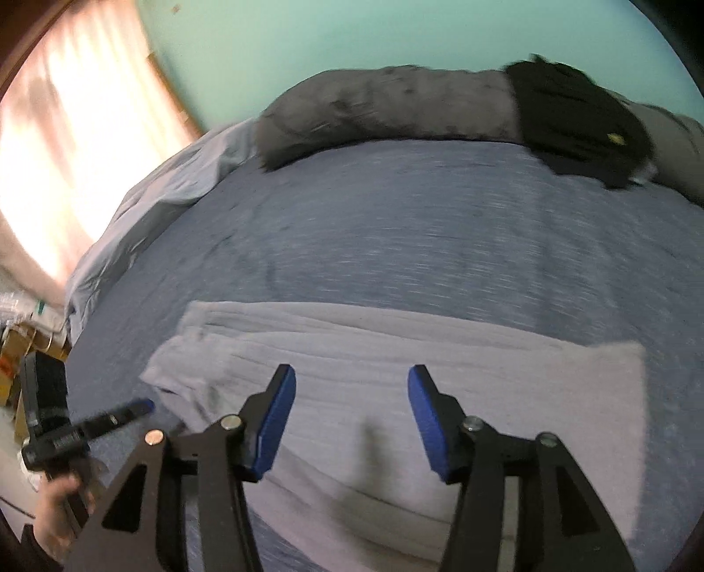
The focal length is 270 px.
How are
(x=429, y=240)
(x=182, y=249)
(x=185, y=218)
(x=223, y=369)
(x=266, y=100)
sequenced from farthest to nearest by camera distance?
(x=266, y=100)
(x=185, y=218)
(x=182, y=249)
(x=429, y=240)
(x=223, y=369)

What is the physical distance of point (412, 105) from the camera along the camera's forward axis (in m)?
0.540

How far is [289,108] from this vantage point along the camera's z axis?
642 mm

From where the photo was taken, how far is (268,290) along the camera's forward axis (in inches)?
14.68

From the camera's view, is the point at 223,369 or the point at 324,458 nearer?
the point at 324,458

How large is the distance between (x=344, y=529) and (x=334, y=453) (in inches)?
2.58

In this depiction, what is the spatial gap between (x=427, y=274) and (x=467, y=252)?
62 millimetres

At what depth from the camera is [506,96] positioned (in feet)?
1.418

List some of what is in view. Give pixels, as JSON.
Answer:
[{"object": "bright curtained window", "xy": [79, 131]}]

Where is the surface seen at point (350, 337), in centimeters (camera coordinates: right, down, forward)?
(-0.2, 3.6, 24.9)

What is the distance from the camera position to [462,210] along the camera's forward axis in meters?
0.370

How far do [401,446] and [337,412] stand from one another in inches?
2.40

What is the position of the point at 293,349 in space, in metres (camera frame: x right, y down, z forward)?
(-0.058, 0.049, 0.257)

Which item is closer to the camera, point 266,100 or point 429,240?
point 429,240

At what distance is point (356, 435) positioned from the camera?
197mm

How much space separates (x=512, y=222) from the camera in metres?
0.328

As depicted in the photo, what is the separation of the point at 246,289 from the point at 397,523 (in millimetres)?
361

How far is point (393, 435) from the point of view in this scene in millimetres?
189
